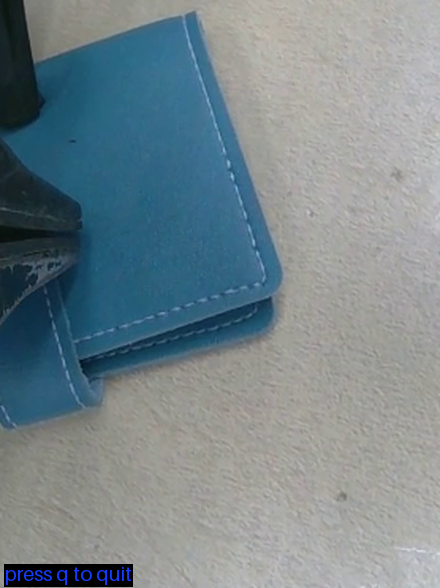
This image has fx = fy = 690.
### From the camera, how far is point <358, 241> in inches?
5.9 inches.

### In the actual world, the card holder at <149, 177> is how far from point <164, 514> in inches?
2.9 inches.

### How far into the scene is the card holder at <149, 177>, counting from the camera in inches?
6.1 inches.

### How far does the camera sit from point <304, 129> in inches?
6.3 inches.

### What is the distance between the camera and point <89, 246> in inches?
6.2 inches.

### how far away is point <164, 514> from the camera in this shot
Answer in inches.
5.8 inches.

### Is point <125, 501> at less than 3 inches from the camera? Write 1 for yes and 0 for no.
0

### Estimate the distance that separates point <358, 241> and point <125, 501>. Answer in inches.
3.0 inches.

